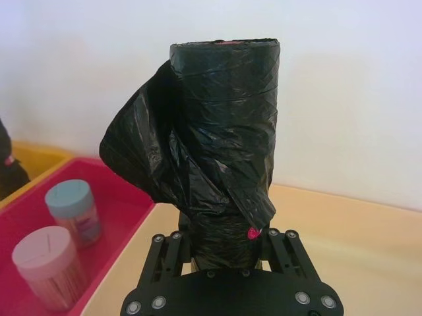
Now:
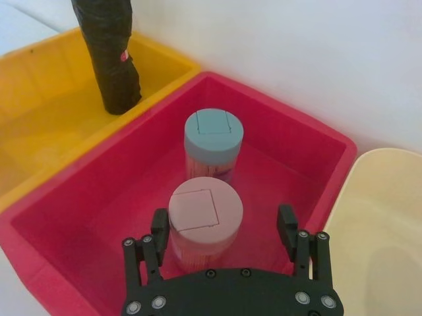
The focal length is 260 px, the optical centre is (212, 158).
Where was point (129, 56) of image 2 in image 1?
[15, 160]
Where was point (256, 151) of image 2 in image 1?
[126, 204]
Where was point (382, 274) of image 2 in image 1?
hidden
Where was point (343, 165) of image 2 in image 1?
hidden
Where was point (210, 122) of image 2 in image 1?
[66, 188]
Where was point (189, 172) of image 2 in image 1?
hidden
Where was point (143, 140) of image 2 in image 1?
[23, 215]
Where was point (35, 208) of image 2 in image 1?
out of view
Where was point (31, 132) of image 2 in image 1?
out of view
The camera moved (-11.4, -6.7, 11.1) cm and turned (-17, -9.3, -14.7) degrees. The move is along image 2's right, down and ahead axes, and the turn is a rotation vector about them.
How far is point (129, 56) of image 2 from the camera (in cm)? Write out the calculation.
Same point in image 1: (15, 160)
Lens distortion: small
Corrected for the turn = (15, 160) rotated by (17, 9.3, 14.7) degrees = (79, 41)
Parallax in x = 79 - 129 = -50 px
Pixels from centre = 79 - 212 = -133 px
Depth = (focal length * move right - pixels from centre * move ahead) / parallax = (260 * (-11.4) - (-133) * 11.1) / (-50) = (-2964 - (-1476.3)) / (-50) = -1487.7 / (-50) = 29.8 cm
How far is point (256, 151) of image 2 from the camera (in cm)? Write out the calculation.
Same point in image 1: (126, 204)
Lens distortion: small
Corrected for the turn = (126, 204) rotated by (17, 9.3, 14.7) degrees = (172, 109)
Parallax in x = 172 - 256 = -84 px
Pixels from centre = 172 - 212 = -40 px
Depth = (focal length * move right - pixels from centre * move ahead) / parallax = (260 * (-11.4) - (-40) * 11.1) / (-84) = (-2964 - (-444)) / (-84) = -2520 / (-84) = 30.0 cm
